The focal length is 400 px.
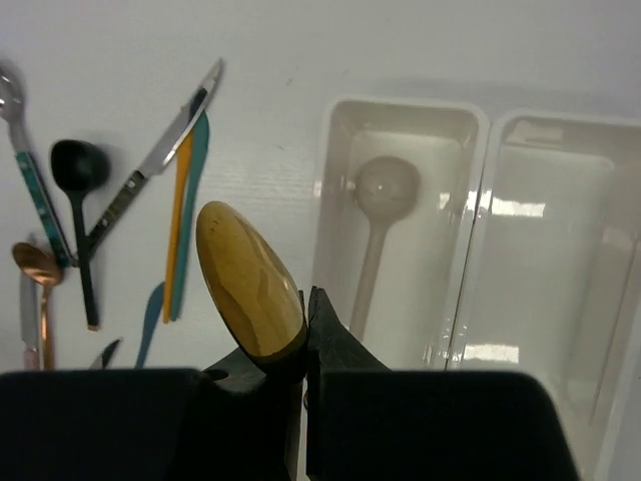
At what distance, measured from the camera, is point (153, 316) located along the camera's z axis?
35.6 centimetres

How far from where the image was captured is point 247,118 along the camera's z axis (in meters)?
0.313

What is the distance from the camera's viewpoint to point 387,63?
11.06 inches

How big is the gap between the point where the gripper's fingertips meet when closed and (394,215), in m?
0.146

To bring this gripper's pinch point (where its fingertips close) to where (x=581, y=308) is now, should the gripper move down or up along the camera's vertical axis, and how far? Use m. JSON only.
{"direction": "down", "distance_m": 0.024}

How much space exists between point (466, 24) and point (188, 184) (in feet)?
0.790

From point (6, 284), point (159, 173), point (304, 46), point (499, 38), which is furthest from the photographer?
point (6, 284)

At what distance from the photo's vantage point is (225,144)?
1.050 ft

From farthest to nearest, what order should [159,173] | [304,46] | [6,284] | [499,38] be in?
1. [6,284]
2. [159,173]
3. [304,46]
4. [499,38]

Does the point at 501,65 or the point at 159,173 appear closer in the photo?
the point at 501,65

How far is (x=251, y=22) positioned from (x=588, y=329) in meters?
0.329

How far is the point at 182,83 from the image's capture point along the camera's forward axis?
323 mm

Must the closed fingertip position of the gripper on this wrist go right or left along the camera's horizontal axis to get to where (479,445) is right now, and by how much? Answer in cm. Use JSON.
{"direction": "right", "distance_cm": 1.7}

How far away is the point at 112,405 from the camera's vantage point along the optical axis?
32 millimetres

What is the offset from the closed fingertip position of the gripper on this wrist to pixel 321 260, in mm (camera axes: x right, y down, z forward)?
(4, -8, 114)

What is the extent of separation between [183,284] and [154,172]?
0.099 metres

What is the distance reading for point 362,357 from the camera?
8.4 centimetres

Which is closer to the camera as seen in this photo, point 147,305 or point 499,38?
point 499,38

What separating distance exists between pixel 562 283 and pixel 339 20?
0.242m

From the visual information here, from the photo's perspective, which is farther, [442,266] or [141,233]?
[141,233]

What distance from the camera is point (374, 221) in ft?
0.960

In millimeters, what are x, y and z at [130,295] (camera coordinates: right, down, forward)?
(-176, 47, 361)

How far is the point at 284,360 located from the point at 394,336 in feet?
0.759

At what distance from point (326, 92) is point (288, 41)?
4.9 centimetres

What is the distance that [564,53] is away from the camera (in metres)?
0.252

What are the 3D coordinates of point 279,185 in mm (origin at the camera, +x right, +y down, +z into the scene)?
(-33, -45, 312)

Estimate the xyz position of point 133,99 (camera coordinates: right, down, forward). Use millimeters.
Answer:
(-162, -123, 337)
